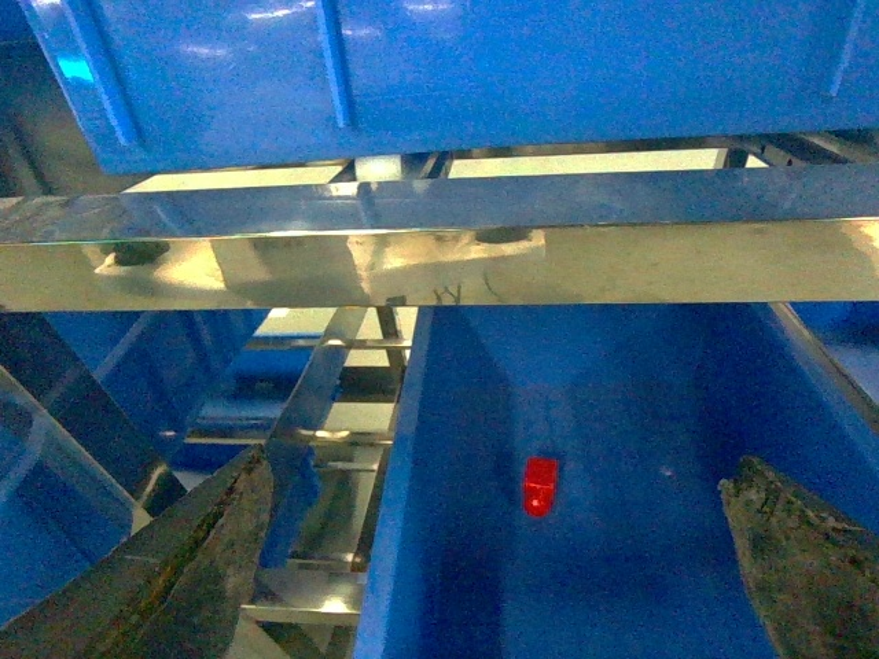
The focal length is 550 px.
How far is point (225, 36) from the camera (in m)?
0.209
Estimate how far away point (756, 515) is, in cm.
8.9
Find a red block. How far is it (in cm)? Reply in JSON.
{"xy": [539, 483], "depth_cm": 56.3}
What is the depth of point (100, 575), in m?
0.066
